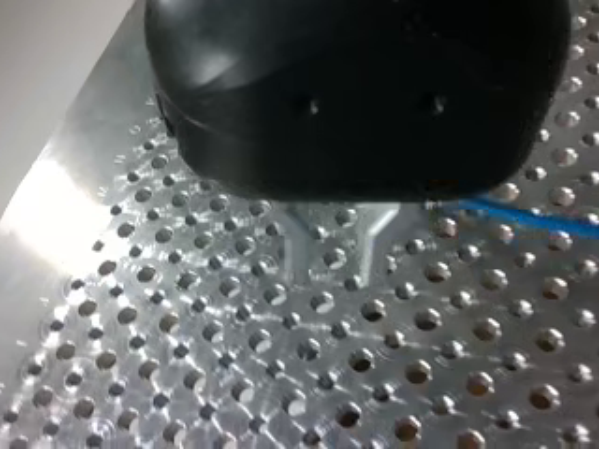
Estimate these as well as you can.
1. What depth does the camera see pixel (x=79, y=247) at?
0.262 meters
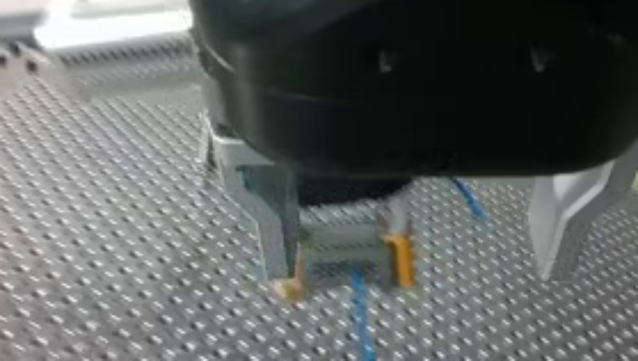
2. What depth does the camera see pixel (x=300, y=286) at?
0.325 meters
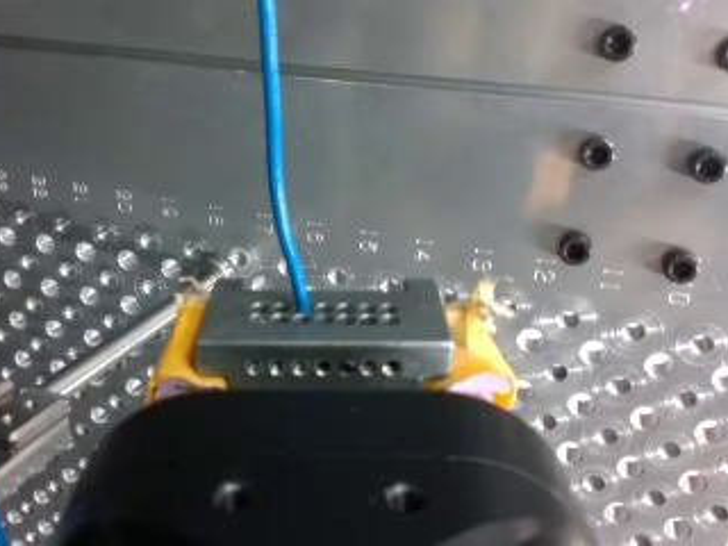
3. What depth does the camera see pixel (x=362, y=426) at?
0.082 meters
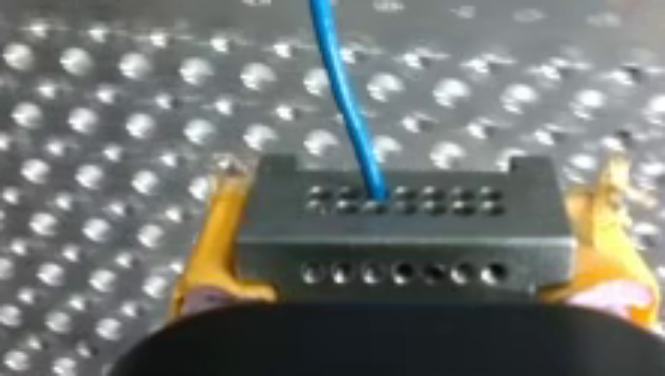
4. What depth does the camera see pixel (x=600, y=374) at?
0.078 meters
